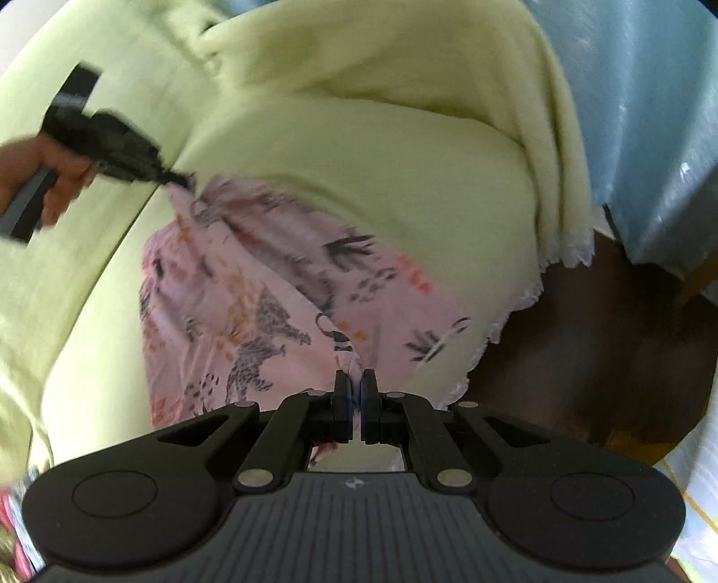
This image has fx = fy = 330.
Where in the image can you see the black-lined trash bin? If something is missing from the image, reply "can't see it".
can't see it
Where in the image can you see a pale green cushioned seat? If something is missing from the image, reply "can't see it".
x=382, y=171
Point to a pink garment. If something is missing from the image, reply "can't see it".
x=251, y=287
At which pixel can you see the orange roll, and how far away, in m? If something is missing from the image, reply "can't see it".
can't see it
